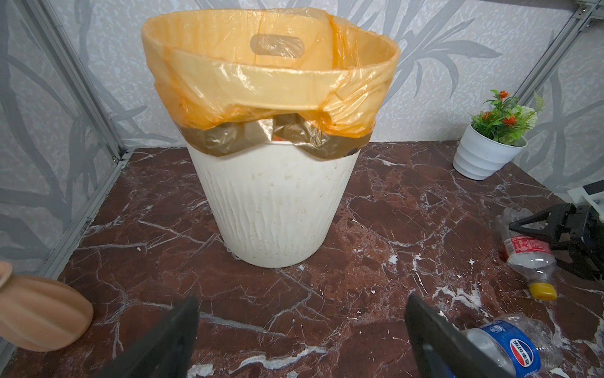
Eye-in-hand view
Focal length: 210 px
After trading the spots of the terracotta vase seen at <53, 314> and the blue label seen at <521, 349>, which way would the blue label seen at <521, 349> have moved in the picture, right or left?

left

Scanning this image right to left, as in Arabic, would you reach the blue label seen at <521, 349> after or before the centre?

before

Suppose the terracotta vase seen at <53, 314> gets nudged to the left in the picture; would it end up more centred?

no

